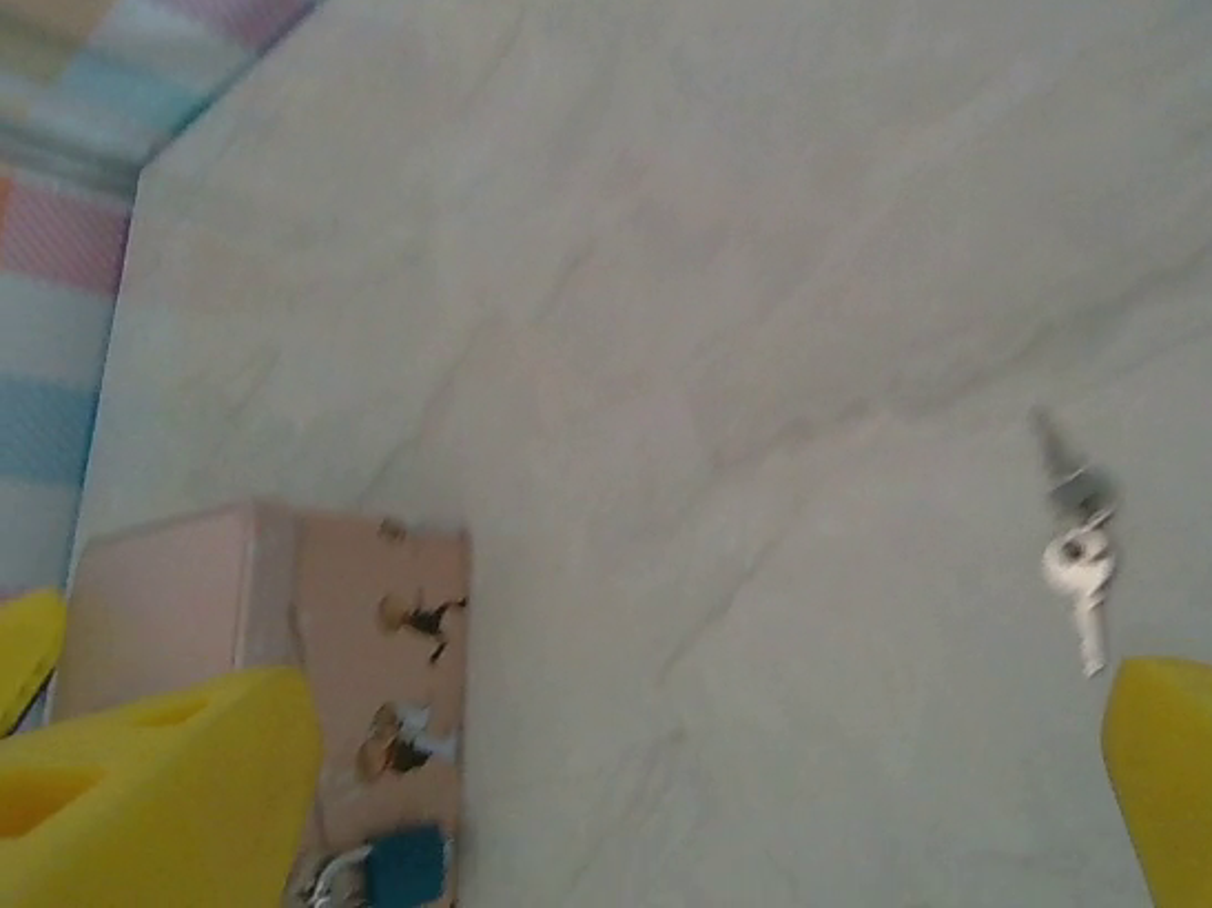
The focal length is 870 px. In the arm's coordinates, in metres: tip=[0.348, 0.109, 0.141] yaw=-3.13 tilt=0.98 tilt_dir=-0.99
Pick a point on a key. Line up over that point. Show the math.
Key: pixel (1077, 550)
Spot straight below the gripper: (1083, 681)
Error right in the image ≈ 0.002 m
Error up in the image ≈ 0.029 m
Image right, in the arm's axes = (cos(yaw), sin(yaw)) = (cos(-3.13), sin(-3.13)) = (-1.000, -0.012)
Image up, in the arm's axes = (-sin(yaw), cos(yaw)) = (0.012, -1.000)
Move = error right * image right + error up * image up = 0.002 * (-1.000, -0.012) + 0.029 * (0.012, -1.000) = (-0.002, -0.029) m
New position = tip + move = (0.348, 0.109) + (-0.002, -0.029) = (0.346, 0.080) m
Length of the move = sqrt((-0.002)^2 + (-0.029)^2) = 0.029 m
Lined up already (within 0.02 m)? 0.029 >= 0.02, so no
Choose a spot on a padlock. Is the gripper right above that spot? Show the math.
Padlock: pixel (408, 869)
Spot straight below the gripper: (1083, 681)
Error right in the image ≈ -0.220 m
Error up in the image ≈ -0.059 m
Image right, in the arm's axes = (cos(yaw), sin(yaw)) = (cos(-3.13), sin(-3.13)) = (-1.000, -0.012)
Image up, in the arm's axes = (-sin(yaw), cos(yaw)) = (0.012, -1.000)
Move = error right * image right + error up * image up = -0.220 * (-1.000, -0.012) + (-0.059) * (0.012, -1.000) = (0.219, 0.062) m
New position = tip + move = (0.348, 0.109) + (0.219, 0.062) = (0.567, 0.171) m
Length of the move = sqrt(0.219^2 + 0.062^2) = 0.228 m
Lined up (within 0.02 m)? 0.228 >= 0.02, so no
